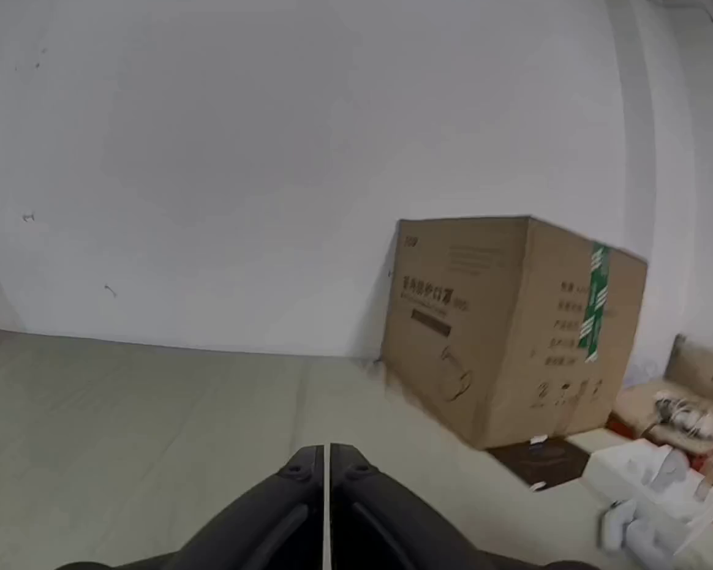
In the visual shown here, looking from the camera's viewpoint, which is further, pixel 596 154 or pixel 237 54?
pixel 596 154

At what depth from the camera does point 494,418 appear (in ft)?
2.184

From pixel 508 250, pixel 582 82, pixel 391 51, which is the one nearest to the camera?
pixel 508 250

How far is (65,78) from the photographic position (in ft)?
2.421

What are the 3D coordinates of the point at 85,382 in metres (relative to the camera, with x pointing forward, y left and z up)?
(0.629, 0.635, -0.224)

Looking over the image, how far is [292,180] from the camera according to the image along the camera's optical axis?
1.043 m

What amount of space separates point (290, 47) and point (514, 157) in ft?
3.001

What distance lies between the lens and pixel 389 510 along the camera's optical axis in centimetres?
7.0

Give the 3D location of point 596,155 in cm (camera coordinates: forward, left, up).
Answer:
(137.6, -117.9, 64.0)

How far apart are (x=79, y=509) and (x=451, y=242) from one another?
3.085 feet

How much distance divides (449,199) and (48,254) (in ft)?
4.539

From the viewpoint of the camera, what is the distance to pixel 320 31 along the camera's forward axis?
3.202 ft

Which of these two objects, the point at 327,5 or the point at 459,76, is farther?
the point at 459,76

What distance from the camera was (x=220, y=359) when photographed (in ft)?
3.176

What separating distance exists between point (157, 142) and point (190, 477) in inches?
36.82

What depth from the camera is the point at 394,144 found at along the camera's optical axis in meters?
1.117

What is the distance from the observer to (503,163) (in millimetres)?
1231

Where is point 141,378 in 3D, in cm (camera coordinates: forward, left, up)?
(72.6, 52.9, -22.8)

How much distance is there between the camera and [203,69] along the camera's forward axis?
893 mm

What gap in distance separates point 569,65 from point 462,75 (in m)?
0.671

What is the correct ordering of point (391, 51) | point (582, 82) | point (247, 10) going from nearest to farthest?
point (247, 10), point (391, 51), point (582, 82)

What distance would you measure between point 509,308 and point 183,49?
1.180 meters

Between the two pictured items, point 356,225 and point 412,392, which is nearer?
point 412,392
